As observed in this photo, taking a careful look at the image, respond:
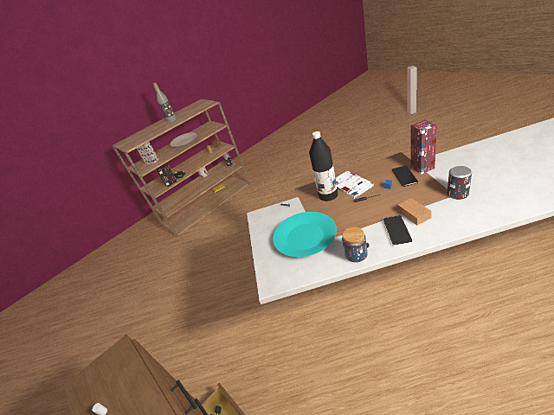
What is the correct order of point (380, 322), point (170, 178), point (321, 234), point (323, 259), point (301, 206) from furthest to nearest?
point (170, 178)
point (380, 322)
point (301, 206)
point (321, 234)
point (323, 259)

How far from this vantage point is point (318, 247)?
119.5 cm

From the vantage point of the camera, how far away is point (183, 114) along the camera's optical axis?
260.3cm

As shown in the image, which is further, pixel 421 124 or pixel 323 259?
pixel 421 124

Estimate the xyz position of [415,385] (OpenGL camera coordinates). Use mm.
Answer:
(626, -801, -1441)

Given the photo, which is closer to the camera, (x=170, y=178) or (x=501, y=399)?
(x=501, y=399)

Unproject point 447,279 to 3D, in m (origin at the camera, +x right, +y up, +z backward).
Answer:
(0.959, -0.408, -1.804)

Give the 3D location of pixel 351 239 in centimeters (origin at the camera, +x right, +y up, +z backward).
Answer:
(24.8, -10.5, -105.9)

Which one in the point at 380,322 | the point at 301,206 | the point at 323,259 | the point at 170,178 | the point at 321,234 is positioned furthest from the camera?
the point at 170,178

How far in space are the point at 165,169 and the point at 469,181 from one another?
209.6 centimetres

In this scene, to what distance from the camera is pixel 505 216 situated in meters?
1.104

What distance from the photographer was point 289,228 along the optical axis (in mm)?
1326

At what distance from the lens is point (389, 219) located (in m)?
1.221

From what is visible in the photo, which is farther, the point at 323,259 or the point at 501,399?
the point at 501,399

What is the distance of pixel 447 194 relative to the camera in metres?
1.246

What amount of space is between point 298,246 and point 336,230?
0.159 meters

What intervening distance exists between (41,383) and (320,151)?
85.91 inches

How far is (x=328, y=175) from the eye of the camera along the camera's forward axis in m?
1.335

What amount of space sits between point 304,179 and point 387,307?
1.482m

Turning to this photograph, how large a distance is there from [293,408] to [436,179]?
4.015 ft

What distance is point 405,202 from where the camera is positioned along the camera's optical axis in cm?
123.0

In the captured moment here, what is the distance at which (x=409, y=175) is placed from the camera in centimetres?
139.9

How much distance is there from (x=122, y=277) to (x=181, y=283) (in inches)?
22.35
